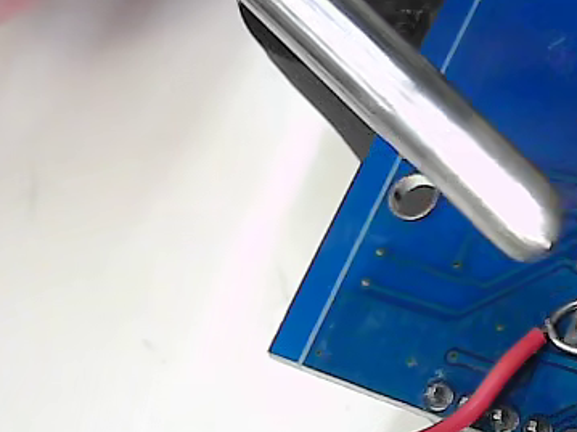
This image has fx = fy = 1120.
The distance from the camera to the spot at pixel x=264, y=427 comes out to 25.7 cm.
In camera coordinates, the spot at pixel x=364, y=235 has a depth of 17.2 cm.
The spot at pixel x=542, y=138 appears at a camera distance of 16.6 cm.
